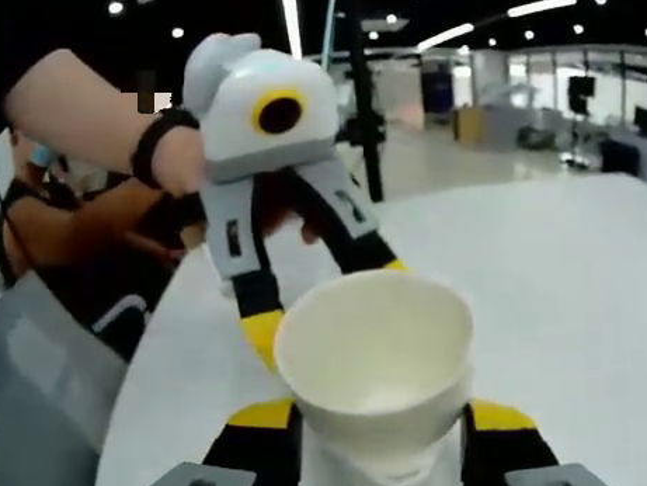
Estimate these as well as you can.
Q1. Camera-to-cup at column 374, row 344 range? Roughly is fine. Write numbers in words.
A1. Thirteen centimetres.

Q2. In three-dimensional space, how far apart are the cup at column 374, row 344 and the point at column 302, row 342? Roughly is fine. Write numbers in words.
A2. Four centimetres.

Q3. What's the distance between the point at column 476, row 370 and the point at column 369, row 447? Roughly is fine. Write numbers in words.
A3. Sixteen centimetres.

